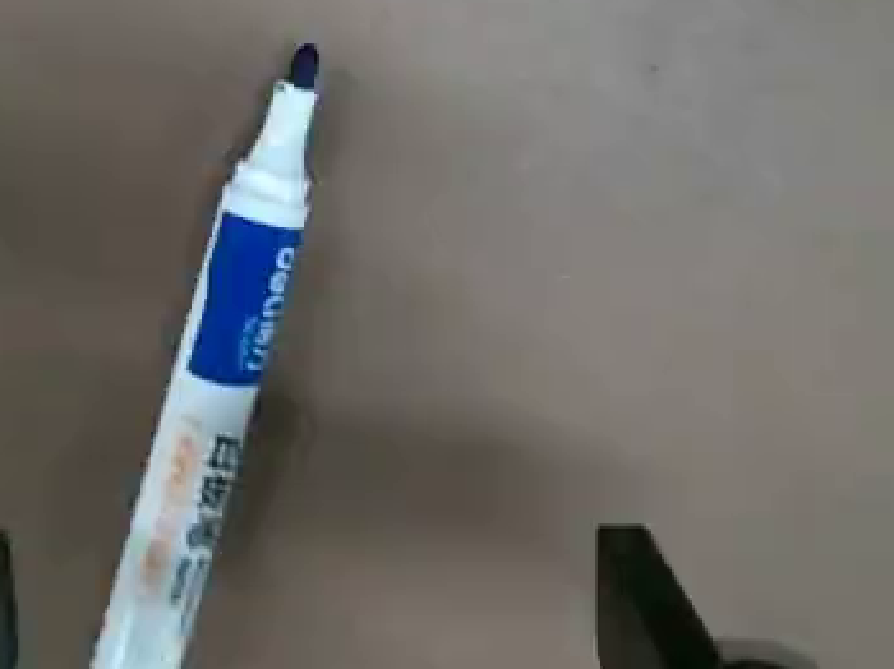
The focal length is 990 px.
left-right and up-down from the tool axis to the marker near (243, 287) (cm) ... left: 1.2, up: 3.7
the marker ahead of fingertips along the tool axis (cm) ... 1.3
